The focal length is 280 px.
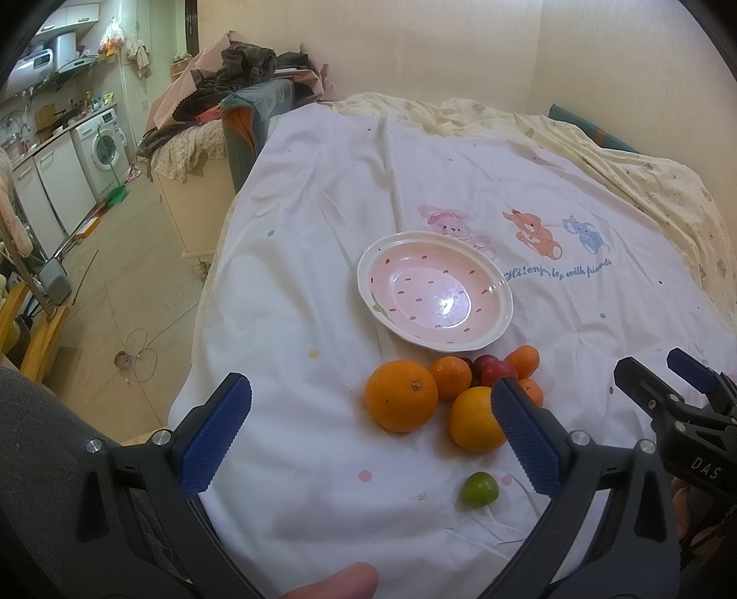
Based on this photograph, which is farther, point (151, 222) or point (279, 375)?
point (151, 222)

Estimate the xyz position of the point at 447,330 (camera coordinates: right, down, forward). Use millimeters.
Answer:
(90, 40, 321)

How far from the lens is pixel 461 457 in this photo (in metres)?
0.211

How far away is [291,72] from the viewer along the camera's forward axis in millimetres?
726

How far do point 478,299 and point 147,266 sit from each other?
1.384m

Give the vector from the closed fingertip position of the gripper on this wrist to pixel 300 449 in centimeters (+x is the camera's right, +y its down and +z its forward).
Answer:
(-5.5, 8.6, 6.6)

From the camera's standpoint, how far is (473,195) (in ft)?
1.723

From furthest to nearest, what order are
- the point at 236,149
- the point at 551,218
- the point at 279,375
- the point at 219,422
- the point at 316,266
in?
the point at 551,218 → the point at 236,149 → the point at 316,266 → the point at 279,375 → the point at 219,422

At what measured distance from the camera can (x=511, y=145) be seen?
2.548ft

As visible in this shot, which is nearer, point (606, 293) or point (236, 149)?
point (606, 293)

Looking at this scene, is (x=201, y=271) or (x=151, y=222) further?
(x=151, y=222)

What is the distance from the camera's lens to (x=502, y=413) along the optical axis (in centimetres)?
9.5

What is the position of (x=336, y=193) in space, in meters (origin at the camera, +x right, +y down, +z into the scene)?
(-0.058, -0.180, 0.476)

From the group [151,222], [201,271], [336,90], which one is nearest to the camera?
[201,271]

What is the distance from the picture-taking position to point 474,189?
0.541 m

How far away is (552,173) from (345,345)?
829 mm

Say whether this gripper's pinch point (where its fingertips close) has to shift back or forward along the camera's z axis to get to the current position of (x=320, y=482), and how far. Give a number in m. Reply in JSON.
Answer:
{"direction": "forward", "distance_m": 0.048}

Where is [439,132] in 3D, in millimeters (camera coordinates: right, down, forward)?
(236, -560, 836)

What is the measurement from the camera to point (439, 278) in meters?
0.379

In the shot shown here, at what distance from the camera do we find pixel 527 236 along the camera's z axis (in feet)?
1.478

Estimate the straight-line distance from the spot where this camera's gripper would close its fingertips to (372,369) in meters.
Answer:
0.144

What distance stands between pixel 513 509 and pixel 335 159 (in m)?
0.669

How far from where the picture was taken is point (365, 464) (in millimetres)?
198

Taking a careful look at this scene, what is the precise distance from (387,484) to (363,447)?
0.038 meters

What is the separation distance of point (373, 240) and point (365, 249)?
1.02 inches

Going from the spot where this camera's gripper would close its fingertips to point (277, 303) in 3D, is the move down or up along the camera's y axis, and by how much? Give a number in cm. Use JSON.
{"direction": "up", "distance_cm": 2.7}

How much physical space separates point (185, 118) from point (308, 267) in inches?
26.51
